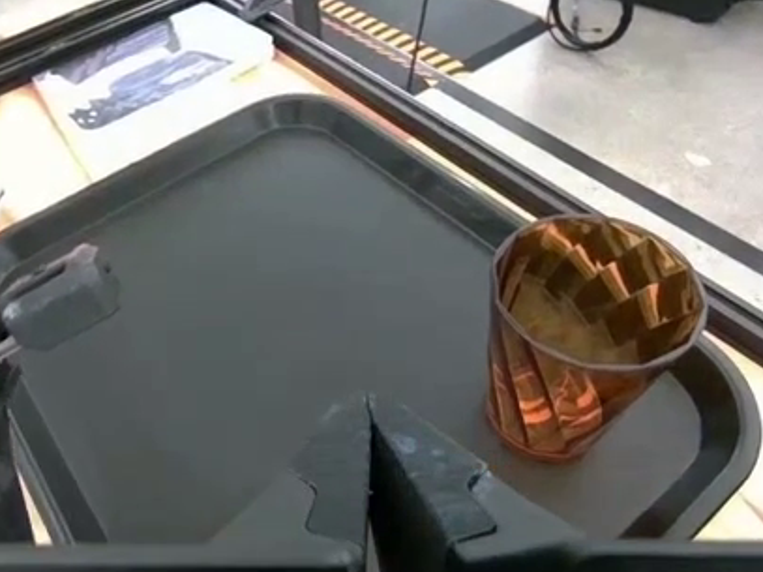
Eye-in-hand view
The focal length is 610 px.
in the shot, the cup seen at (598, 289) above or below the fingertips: above
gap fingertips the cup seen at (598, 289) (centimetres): 25
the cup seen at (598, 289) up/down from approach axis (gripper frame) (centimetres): down 4
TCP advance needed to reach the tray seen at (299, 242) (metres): 0.37
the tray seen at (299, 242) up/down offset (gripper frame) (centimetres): down 6
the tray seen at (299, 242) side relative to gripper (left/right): left
